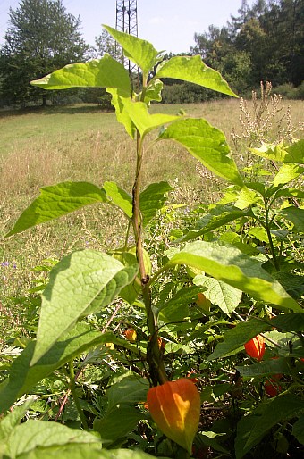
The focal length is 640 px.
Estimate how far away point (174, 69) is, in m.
0.490
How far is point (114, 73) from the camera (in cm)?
48.1
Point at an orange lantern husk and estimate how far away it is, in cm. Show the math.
Position in the image: (176, 410)
Edges: (167, 382), (190, 453)
Apparent span = sqrt((190 - 167)^2 + (453 - 382)^2) = 75 px
Actual span: about 5.1 cm
Distance from the camera = focal length * actual span / apparent span = 640 * 5.1 / 75 = 43.5 cm
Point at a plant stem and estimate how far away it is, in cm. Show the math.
Position in the image: (76, 396)
Edges: (69, 362), (86, 429)
Apparent span = sqrt((86 - 69)^2 + (429 - 362)^2) = 69 px
Actual span: about 6.5 cm
Distance from the camera = focal length * actual span / apparent span = 640 * 6.5 / 69 = 60.3 cm
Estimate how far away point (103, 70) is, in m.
0.477
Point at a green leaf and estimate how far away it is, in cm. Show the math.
Position in the image: (78, 293)
Edges: (31, 363), (113, 258)
Apparent span = sqrt((113 - 31)^2 + (363 - 258)^2) = 133 px
Actual span: about 8.5 cm
Distance from the camera = focal length * actual span / apparent span = 640 * 8.5 / 133 = 40.9 cm
